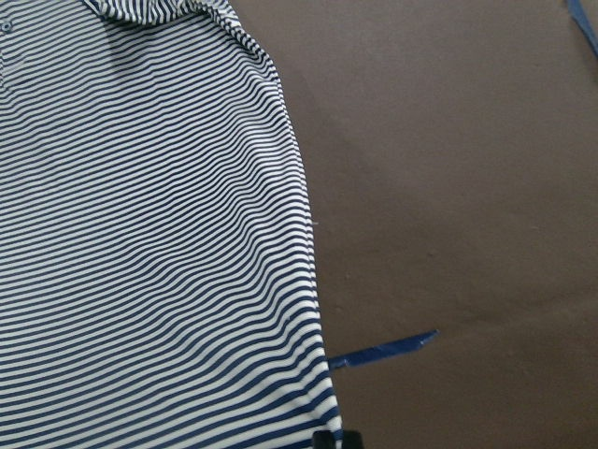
measured depth of the point at (34, 96) (centimeters) ... 36.7
measured depth of the point at (413, 204) (centimeters) ... 33.3
measured depth of the point at (502, 155) (centimeters) ... 32.7
measured depth of the point at (289, 100) (centimeters) ... 36.6
measured depth of the point at (44, 125) (centimeters) ... 36.0
